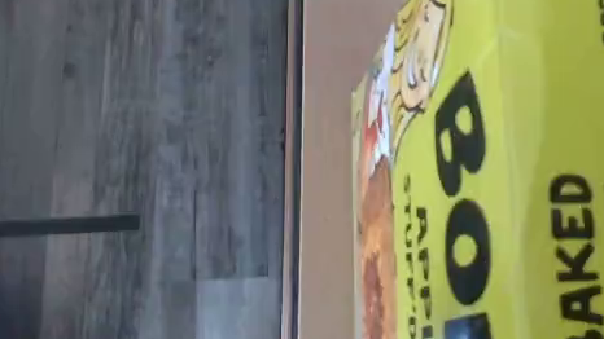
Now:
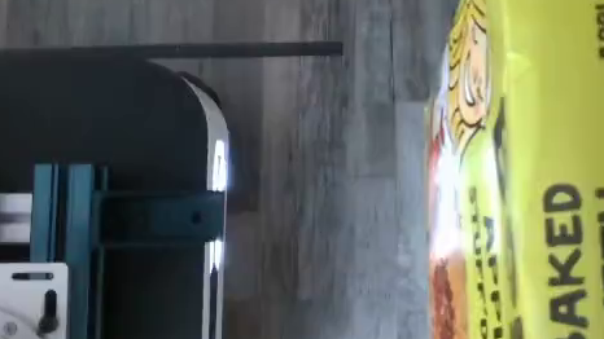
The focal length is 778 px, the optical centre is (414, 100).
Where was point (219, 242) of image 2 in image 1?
out of view
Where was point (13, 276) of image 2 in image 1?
out of view
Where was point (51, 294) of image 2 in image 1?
out of view
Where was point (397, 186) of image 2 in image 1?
out of view
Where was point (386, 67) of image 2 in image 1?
[188, 241]
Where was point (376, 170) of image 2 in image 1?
out of view
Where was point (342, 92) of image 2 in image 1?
[137, 271]
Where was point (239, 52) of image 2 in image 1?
[19, 230]
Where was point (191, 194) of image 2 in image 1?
out of view
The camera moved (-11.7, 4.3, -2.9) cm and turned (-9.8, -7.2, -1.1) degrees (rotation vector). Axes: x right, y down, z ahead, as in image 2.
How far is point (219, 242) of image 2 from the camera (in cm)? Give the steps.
In image 1: out of view, so can't triangulate
Depth ≈ 67.9 cm
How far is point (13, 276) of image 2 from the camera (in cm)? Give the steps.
In image 1: out of view, so can't triangulate
Depth ≈ 57.7 cm
